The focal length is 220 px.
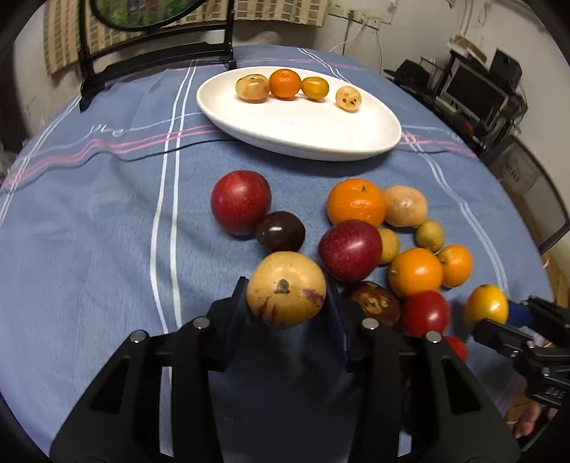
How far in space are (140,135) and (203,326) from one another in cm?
23.8

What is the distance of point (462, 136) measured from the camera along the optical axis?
2.271ft

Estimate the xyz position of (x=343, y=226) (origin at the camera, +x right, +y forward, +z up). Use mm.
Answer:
(34, 122, 0)

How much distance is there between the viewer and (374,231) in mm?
121

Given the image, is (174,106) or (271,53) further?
(271,53)

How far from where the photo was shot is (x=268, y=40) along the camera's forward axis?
2.637ft

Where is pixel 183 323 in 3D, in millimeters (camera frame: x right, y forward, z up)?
(-56, 103, -54)

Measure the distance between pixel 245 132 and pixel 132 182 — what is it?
10.8cm

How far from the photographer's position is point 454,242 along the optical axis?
16.8 centimetres

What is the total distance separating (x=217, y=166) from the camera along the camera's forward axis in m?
0.182

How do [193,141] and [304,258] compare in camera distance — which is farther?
[193,141]

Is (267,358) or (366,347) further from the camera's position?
(267,358)

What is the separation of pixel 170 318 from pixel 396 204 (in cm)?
17.2

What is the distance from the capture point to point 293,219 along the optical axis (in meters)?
0.131

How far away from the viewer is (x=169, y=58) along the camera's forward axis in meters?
0.322

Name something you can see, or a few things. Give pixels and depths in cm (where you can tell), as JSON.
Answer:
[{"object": "dark plum", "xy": [280, 230], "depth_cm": 12.5}, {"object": "white plate", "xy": [303, 135], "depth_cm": 22.2}, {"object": "tan fruit", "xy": [286, 289], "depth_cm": 9.9}, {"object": "bench", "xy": [89, 228]}]

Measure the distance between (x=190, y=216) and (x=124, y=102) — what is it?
29.7cm

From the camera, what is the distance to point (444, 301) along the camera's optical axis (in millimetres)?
93
